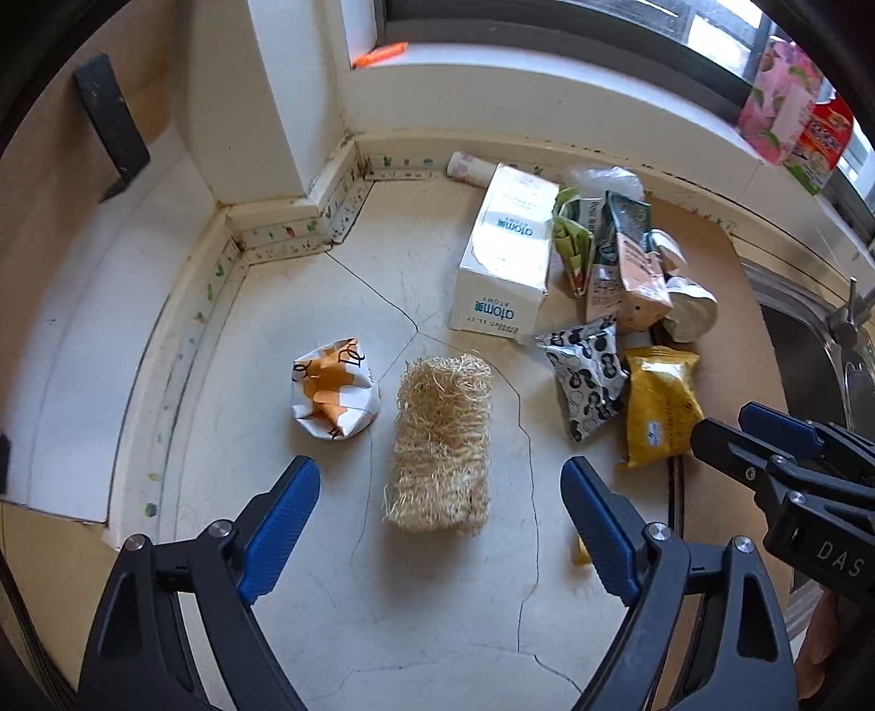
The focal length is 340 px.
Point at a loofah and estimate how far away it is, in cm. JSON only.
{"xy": [441, 441], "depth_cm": 14.5}
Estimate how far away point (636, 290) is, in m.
0.167
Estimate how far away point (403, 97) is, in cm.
22.5
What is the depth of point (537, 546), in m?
0.161
